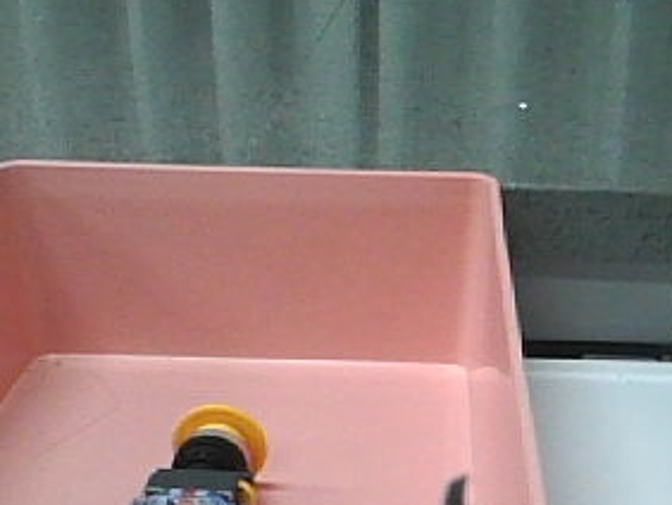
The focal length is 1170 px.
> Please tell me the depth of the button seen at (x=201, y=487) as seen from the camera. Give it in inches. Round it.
17 in, roughly.
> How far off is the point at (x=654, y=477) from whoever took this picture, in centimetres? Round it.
Its depth is about 50 cm.
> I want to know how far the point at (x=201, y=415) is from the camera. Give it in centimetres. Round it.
47 cm, roughly.
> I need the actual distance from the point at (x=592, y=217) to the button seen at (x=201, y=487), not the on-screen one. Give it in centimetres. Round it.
25 cm or so.
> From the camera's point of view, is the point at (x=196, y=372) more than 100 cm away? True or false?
false
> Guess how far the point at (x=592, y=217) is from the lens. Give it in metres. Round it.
Approximately 0.58 m.
